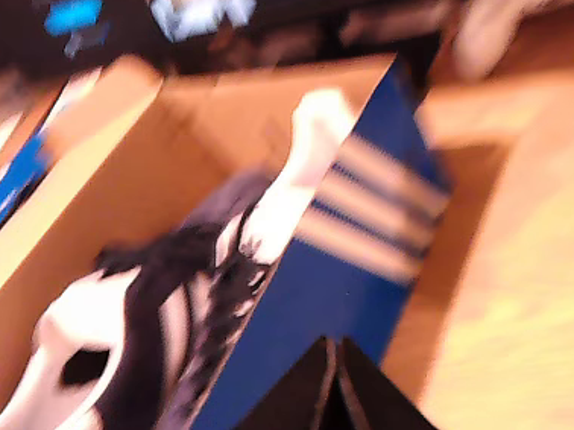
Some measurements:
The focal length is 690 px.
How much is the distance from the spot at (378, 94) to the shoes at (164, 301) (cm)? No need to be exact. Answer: 16 centimeters
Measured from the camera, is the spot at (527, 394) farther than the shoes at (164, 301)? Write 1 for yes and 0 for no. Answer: 0
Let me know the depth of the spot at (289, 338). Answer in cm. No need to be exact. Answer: 32 centimeters
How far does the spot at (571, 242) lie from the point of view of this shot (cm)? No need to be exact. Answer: 37 centimeters
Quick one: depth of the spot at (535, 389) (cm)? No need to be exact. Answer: 32 centimeters
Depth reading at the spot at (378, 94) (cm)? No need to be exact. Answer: 37 centimeters
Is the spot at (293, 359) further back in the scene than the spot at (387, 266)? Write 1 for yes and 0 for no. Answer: 0
